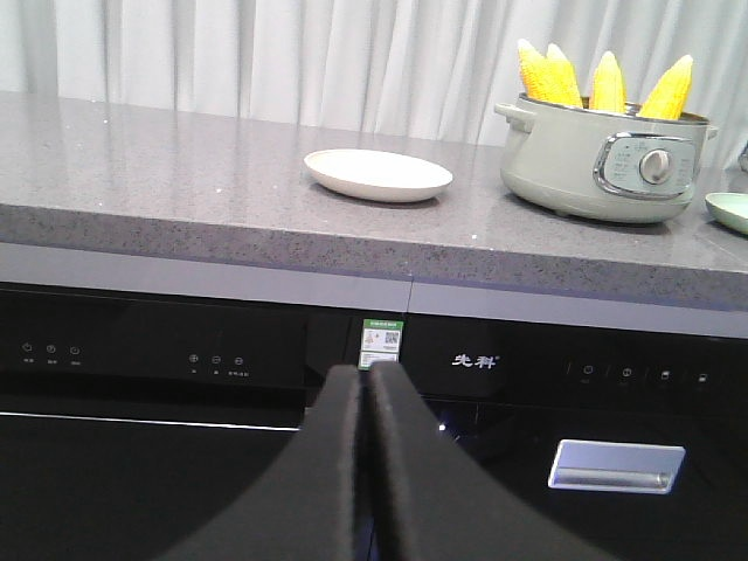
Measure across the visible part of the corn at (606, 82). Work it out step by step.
Physical span ~ 4.3 cm
Edge pixels: (593, 82), (624, 82)
Span in the image = 624 - 593 = 31 px
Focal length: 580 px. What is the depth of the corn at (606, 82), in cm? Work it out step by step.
Distance from the camera = focal length * physical span / span in the image = 580 * 4.3 / 31 = 80.5 cm
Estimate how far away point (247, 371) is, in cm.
66.0
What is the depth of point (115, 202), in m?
0.61
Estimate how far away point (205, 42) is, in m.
1.12
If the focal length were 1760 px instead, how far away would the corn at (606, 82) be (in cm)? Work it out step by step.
Distance from the camera = focal length * physical span / span in the image = 1760 * 4.3 / 31 = 244.1 cm
